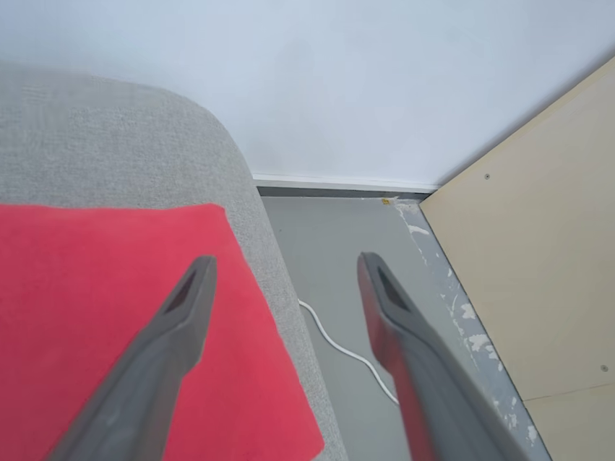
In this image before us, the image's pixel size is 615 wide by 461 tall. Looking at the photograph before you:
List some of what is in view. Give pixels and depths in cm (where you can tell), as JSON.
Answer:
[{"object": "thin white cable", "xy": [342, 349]}, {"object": "beige board", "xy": [595, 243], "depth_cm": 60.3}, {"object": "grey floor", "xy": [336, 272]}]

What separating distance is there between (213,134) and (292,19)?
18.7 centimetres

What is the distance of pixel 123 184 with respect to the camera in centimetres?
24.8

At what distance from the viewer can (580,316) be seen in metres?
0.62

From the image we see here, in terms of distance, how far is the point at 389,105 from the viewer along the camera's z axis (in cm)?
57.3

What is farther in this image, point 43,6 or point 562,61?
point 562,61

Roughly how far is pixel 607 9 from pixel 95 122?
0.67 metres

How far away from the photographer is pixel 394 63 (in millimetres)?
507

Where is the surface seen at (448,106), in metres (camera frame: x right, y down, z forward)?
(0.236, -0.207, 0.611)

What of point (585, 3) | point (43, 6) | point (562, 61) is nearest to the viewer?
point (43, 6)

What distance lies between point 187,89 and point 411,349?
0.47 metres

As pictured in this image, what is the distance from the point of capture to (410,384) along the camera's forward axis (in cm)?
6.9

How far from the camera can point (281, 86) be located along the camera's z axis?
0.50m

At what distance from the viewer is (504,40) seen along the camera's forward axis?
0.52 m

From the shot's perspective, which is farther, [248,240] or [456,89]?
[456,89]

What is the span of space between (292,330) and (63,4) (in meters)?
0.38

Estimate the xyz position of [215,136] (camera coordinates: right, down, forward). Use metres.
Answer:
(-0.088, -0.089, 0.343)

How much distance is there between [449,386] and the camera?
6.5 cm
